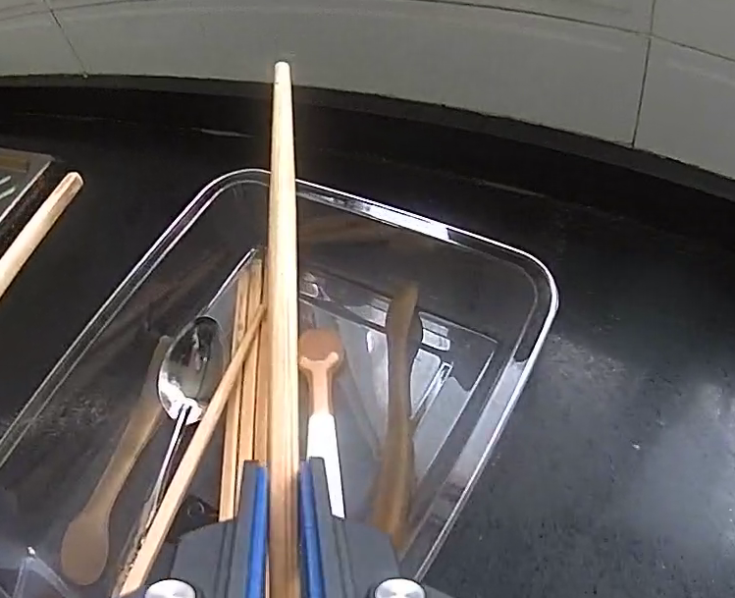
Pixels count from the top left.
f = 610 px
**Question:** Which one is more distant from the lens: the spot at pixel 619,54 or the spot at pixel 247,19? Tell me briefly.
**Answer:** I'd go with the spot at pixel 247,19.

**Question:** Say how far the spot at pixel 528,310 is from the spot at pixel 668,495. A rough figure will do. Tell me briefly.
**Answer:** I get 11 centimetres.

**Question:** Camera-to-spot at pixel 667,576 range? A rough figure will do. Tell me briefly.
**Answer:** 22 centimetres.

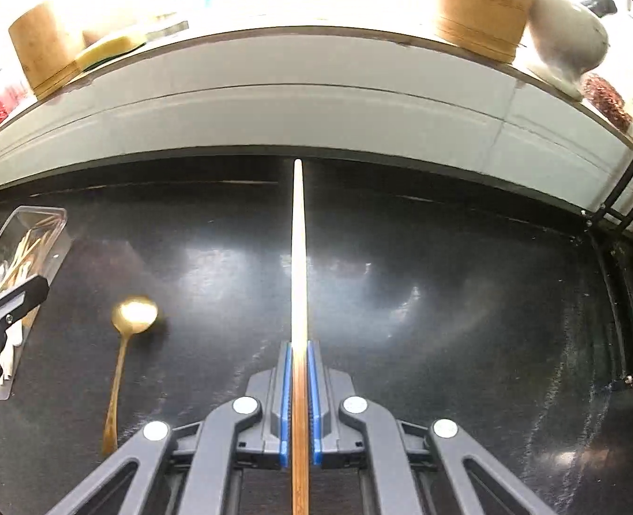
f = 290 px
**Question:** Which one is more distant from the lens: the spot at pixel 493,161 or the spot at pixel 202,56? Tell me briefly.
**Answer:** I'd go with the spot at pixel 493,161.

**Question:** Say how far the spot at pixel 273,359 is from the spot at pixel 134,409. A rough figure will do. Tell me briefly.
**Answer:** I get 13 centimetres.

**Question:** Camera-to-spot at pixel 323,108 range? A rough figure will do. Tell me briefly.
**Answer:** 25 centimetres.

